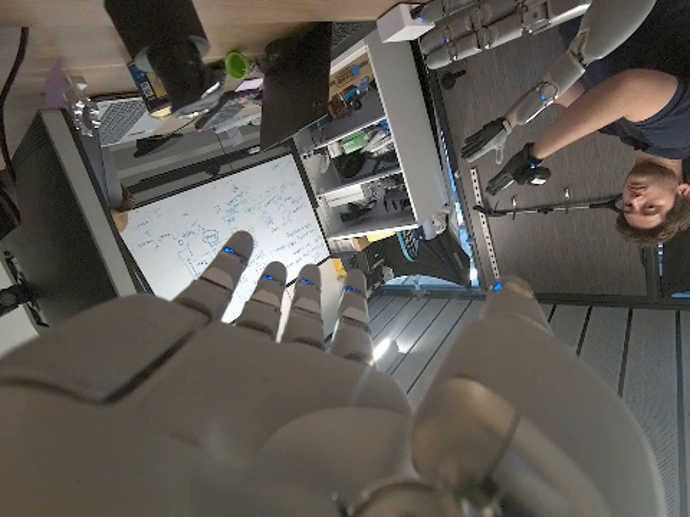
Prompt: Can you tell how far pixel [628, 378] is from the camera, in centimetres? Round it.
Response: About 129 centimetres from the camera.

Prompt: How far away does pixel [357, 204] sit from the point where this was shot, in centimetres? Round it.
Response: About 234 centimetres from the camera.

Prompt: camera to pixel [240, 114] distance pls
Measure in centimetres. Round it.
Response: Close to 122 centimetres.

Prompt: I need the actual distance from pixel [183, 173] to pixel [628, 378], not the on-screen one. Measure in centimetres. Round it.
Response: ~235 centimetres

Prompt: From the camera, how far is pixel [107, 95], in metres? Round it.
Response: 0.69 metres.

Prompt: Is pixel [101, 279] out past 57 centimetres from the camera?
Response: nope

